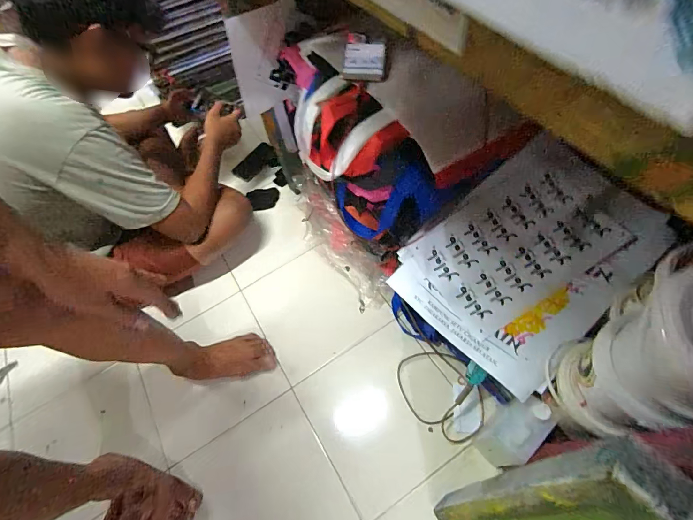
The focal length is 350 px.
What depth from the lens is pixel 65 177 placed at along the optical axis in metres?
0.646

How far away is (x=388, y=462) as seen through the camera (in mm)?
717

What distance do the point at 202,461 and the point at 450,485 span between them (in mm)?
514

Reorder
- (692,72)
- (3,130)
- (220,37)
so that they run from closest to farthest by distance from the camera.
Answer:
(692,72) < (3,130) < (220,37)

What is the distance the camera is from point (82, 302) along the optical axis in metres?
0.394

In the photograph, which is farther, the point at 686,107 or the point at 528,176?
the point at 528,176

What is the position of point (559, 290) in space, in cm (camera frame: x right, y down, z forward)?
(35.9, 5.2, 59.2)

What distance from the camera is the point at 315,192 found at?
1011 millimetres

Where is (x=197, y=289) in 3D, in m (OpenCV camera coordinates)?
(-0.411, 0.081, 0.969)

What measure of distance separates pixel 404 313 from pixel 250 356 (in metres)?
0.377

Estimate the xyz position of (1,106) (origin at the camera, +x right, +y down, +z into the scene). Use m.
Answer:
(-0.591, -0.263, 0.603)

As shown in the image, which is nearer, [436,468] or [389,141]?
[389,141]

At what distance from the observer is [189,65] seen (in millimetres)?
1154

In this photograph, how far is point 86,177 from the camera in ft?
2.148

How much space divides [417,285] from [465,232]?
135mm

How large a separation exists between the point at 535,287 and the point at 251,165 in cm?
94.5

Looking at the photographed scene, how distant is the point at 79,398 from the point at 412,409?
77.6 centimetres

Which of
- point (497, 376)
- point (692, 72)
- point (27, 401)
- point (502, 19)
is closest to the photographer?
point (692, 72)

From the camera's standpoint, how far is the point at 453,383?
2.512ft

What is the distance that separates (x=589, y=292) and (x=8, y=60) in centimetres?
107.8

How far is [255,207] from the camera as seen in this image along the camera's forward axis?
3.632 ft

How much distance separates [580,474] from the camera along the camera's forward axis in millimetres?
285

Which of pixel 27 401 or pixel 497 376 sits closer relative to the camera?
pixel 497 376
